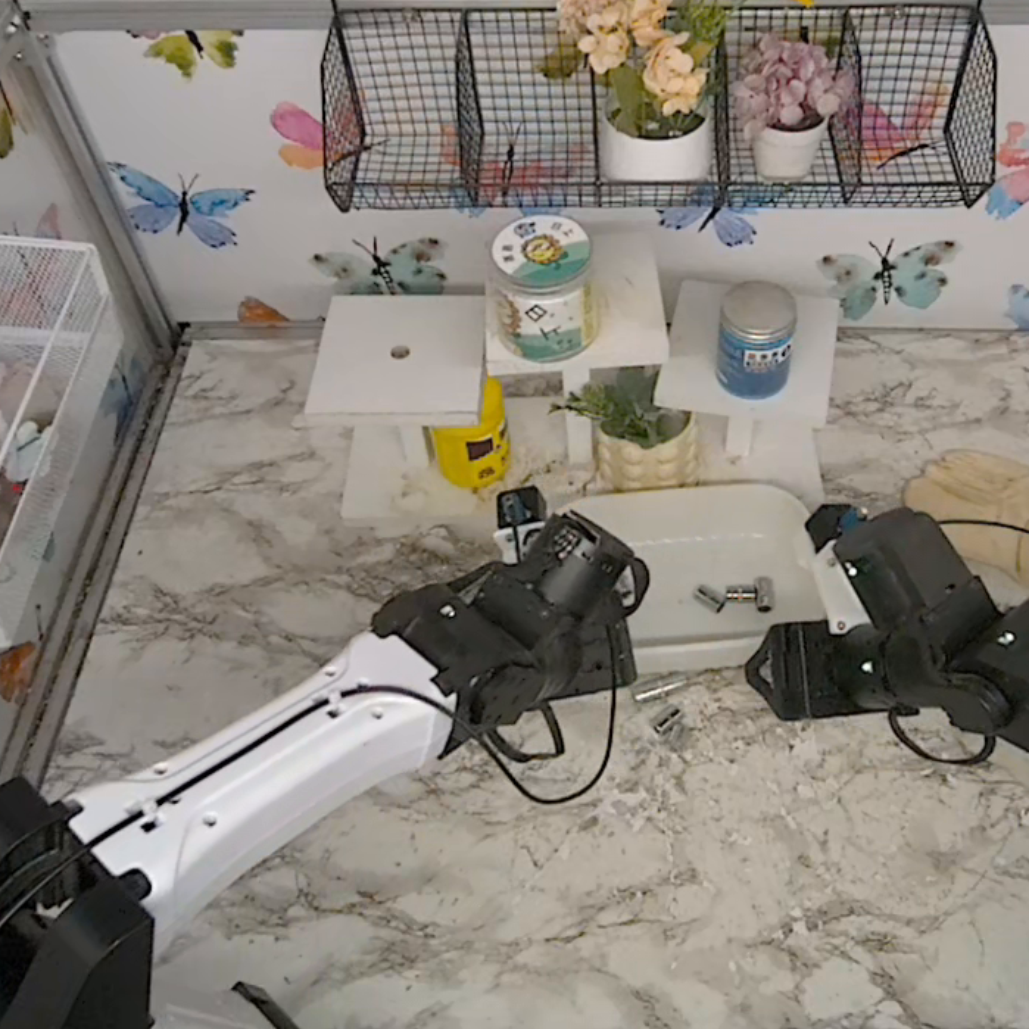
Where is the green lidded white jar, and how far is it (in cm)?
(542, 264), 84.1 cm
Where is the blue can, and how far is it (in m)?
(754, 329), 0.906 m
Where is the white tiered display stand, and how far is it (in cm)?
(390, 370), 99.1 cm
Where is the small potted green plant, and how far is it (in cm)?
(635, 448), 100.8 cm
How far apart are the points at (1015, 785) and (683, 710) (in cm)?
27.7
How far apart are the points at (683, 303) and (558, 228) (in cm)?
21.2
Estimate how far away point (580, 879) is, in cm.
86.4
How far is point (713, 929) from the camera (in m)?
0.84
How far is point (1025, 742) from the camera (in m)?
0.61
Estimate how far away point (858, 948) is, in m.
0.83
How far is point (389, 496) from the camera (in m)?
1.08
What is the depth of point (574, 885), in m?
0.86
